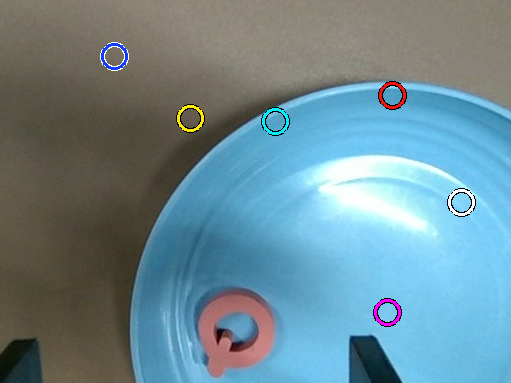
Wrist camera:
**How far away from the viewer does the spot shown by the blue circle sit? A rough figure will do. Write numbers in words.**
Twenty-one centimetres

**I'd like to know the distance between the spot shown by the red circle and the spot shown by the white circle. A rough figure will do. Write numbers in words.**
Six centimetres

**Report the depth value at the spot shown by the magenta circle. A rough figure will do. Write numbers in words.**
Twenty-three centimetres

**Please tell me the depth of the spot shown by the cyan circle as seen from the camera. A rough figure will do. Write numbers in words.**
Twenty centimetres

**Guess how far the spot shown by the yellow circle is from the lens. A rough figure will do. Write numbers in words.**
Twenty-two centimetres

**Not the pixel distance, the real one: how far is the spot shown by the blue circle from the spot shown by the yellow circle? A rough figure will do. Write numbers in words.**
Four centimetres

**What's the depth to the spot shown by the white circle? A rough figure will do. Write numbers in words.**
Twenty-three centimetres

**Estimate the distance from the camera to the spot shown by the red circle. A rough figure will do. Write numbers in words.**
Twenty centimetres

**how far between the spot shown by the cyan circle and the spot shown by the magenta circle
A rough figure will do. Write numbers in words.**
Ten centimetres

